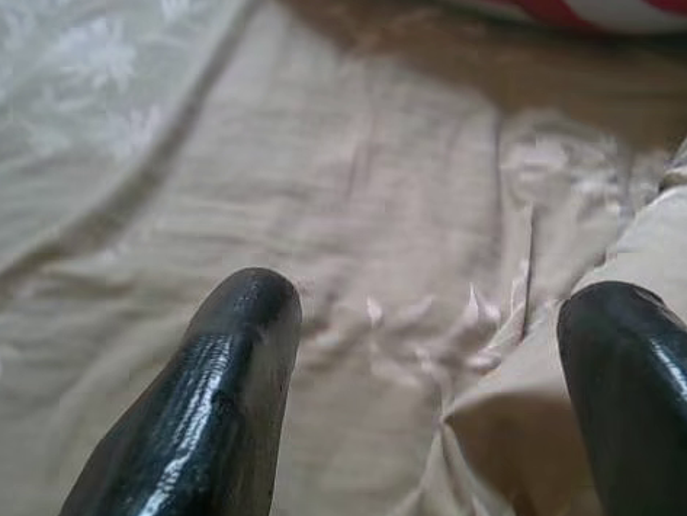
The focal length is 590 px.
I'm checking: the spot at pixel x=487, y=134 further than 100 centimetres from the camera? (yes/no) no
Taking depth into account, what's the distance between the spot at pixel x=487, y=134 and the spot at pixel x=581, y=300? I need it in cm. No need to be exact. Write numbers in words. forty-six centimetres
Which one's further back, the spot at pixel x=420, y=31 or the spot at pixel x=246, y=153? the spot at pixel x=420, y=31
